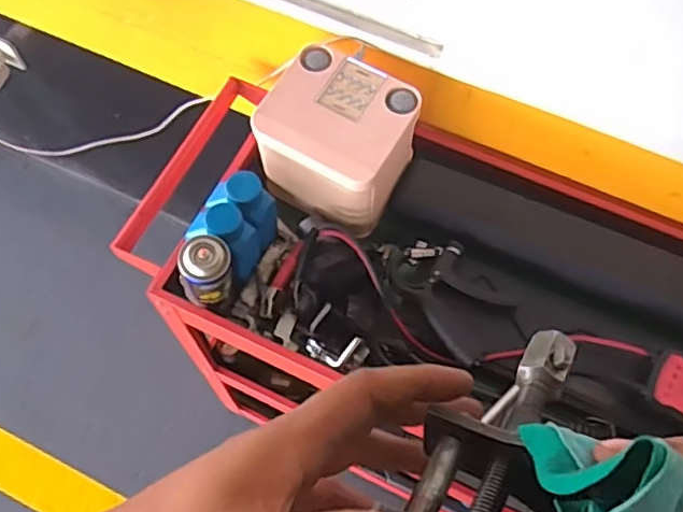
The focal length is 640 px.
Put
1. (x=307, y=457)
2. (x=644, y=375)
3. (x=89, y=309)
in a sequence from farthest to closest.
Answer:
1. (x=89, y=309)
2. (x=644, y=375)
3. (x=307, y=457)

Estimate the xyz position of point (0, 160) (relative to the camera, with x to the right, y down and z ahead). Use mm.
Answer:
(-855, -239, 1602)

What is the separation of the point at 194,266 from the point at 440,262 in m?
0.285

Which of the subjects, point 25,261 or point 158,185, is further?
point 25,261

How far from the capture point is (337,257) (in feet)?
2.341

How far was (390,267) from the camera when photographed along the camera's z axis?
778mm

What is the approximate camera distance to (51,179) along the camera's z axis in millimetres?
1559

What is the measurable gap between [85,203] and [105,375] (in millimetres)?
413

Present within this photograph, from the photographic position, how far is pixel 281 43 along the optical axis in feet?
3.147

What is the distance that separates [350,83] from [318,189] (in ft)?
0.400

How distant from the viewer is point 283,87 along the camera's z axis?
714 millimetres

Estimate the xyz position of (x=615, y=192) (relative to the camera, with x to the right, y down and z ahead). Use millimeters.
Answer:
(321, -75, 758)

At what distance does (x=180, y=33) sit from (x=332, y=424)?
801 millimetres

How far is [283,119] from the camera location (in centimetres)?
70.3

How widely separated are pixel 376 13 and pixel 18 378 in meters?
1.178

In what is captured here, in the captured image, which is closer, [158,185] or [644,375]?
[644,375]

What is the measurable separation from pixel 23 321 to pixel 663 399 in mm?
1336

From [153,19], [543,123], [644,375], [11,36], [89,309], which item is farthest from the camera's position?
[89,309]

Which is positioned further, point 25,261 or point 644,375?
point 25,261

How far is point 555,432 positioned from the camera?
243mm

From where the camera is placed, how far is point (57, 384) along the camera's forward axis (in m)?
1.414

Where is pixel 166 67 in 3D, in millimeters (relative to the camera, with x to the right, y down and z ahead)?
(-259, -279, 947)

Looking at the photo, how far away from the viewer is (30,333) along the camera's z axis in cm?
145.8
